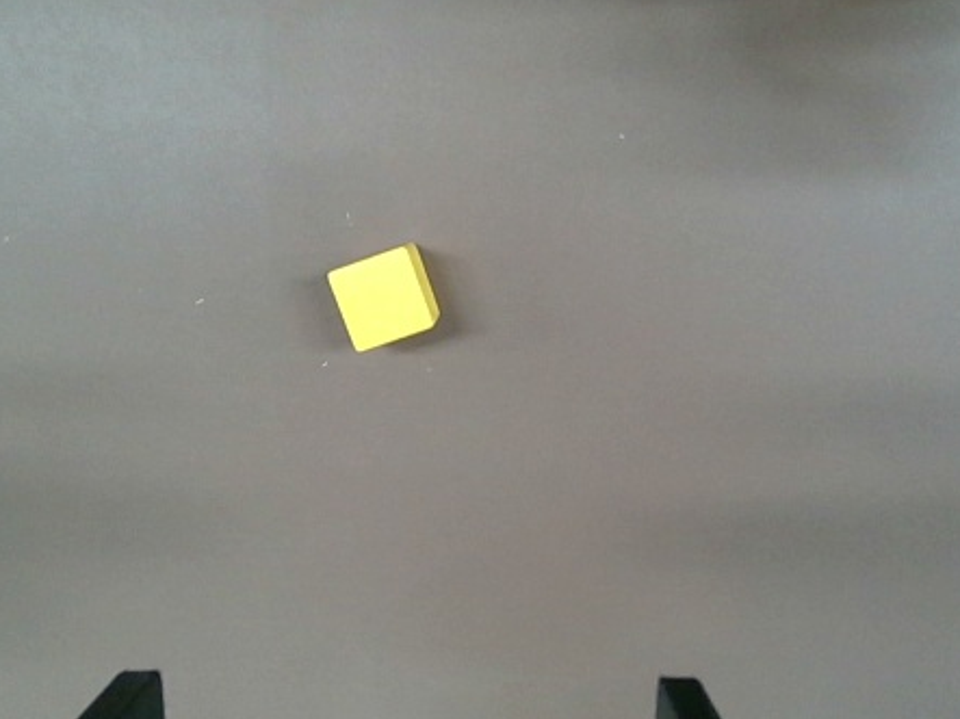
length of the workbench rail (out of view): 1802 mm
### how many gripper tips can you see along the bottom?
there are two gripper tips at the bottom.

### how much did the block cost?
i can't tell the price of the block from a photo.

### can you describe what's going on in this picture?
a yellow block is sitting on a plain grey-brown surface with a few tiny pale specks around it. two dark gripper tips poke in at the bottom edge, and nothing is being held.

### Is the yellow block at (382, 297)'s width under 4 centimeters?
nope

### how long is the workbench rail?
1802 mm

